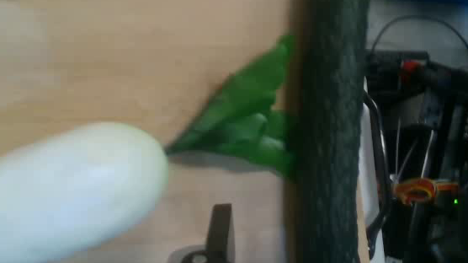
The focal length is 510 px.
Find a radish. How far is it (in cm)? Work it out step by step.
Pixel: (63, 202)
Endpoints: (42, 140), (83, 249)
Apparent span = sqrt((83 - 42)^2 + (249 - 140)^2) = 116 px
True span ≈ 5.3 cm
Distance = focal length * true span / apparent span = 510 * 5.3 / 116 = 23.3 cm
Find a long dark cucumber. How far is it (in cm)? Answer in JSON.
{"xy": [333, 120], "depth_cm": 26.3}
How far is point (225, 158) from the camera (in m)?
0.294
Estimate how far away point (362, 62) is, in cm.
26.9
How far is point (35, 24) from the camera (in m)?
0.280
